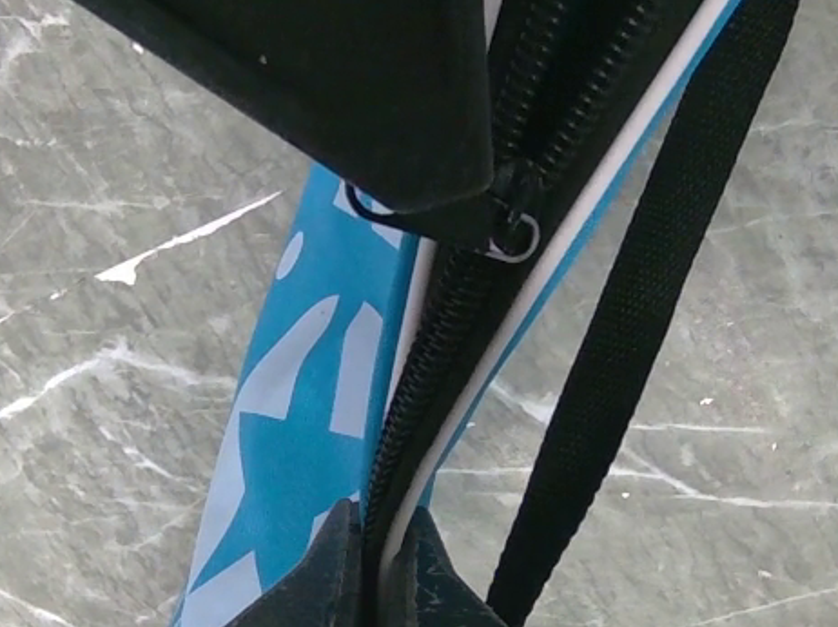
Question: For the next grasp on the zipper near <583, 42>, shift left or shift right? Tell me briefly.
Answer: Easy: right.

Question: Give the along-axis distance from the fingertip plane to the zipper near <583, 42>. Use centimeters. Tell me briefly.
Answer: Still 1.8 cm.

